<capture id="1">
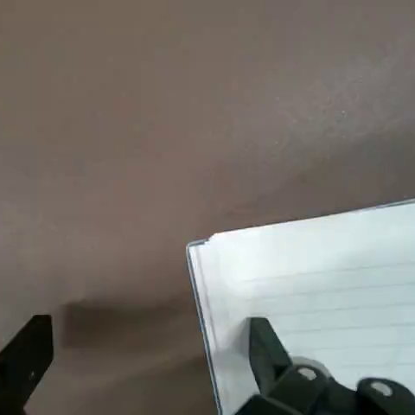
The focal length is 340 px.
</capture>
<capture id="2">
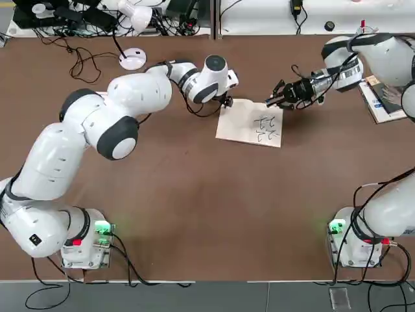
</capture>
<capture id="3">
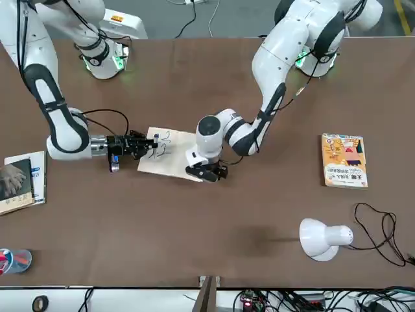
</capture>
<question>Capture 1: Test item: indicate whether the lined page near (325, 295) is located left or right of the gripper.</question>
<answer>Right, I think.</answer>
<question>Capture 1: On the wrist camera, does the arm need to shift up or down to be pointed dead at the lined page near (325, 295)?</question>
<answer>Move the hand up.</answer>
